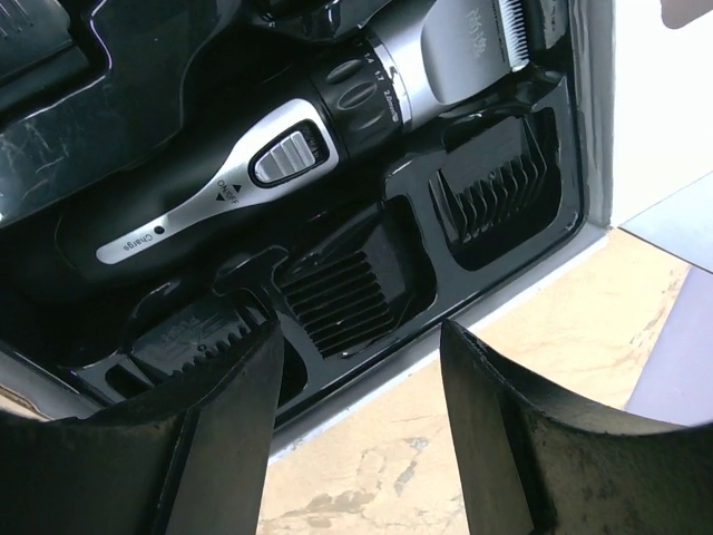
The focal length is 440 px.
the point at (45, 380) z-depth = 129 millimetres
range to the point at (489, 282) = 180 millimetres
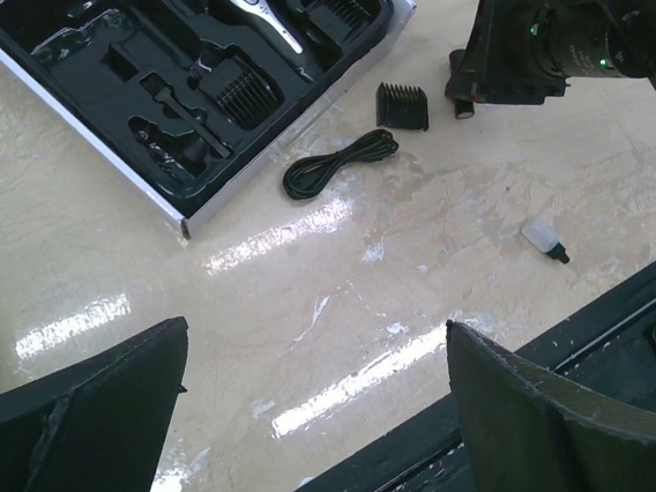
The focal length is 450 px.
the point at (427, 334) z-depth = 397 millimetres
range to the point at (207, 489) = 336 millimetres
